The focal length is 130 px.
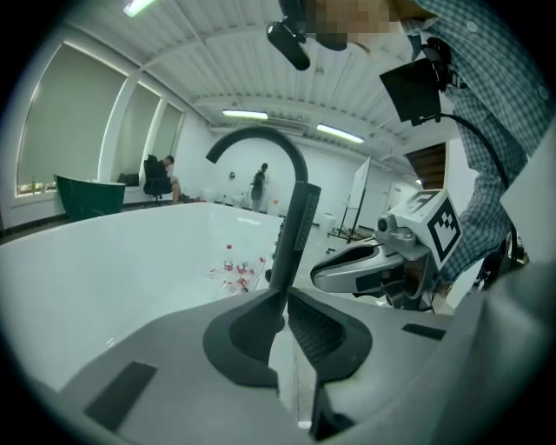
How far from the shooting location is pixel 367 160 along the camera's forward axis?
1841mm

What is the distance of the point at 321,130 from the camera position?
333.8 cm

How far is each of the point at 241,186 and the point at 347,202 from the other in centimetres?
329.0

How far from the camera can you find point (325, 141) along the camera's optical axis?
376.8 cm

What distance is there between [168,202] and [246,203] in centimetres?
230.3

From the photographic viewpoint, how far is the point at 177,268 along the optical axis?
67.5cm

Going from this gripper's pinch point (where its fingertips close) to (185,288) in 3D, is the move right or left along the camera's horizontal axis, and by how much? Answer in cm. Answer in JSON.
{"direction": "left", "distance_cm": 57.8}

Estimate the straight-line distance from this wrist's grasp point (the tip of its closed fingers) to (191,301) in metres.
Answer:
0.793

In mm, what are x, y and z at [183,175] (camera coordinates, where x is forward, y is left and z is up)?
(3335, 2950, 1401)

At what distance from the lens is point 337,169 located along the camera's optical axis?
395.5 cm

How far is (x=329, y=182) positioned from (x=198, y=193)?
4.557 meters

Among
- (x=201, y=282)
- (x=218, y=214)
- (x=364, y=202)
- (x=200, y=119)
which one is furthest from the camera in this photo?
(x=364, y=202)

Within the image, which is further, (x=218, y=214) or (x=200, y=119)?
(x=200, y=119)

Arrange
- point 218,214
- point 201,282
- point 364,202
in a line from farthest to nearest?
point 364,202
point 218,214
point 201,282

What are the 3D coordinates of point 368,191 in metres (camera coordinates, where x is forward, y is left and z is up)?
(4.086, -3.098, 1.047)

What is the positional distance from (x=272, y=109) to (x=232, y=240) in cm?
354.1

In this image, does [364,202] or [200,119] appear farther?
[364,202]

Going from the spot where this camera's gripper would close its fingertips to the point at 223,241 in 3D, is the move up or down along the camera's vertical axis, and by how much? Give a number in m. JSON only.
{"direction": "down", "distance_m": 0.097}

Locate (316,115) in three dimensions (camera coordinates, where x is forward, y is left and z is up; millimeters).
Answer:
(2445, -806, 2406)

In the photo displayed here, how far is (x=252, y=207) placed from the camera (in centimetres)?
420.3

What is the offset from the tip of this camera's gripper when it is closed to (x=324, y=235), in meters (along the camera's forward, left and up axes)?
(3.385, -1.185, -0.329)

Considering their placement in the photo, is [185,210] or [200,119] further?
[200,119]

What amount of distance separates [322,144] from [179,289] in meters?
4.370

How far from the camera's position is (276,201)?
3.888 meters

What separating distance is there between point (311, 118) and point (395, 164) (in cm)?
303.8

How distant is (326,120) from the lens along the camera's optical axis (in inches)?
101.95

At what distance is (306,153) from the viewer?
3.901 meters
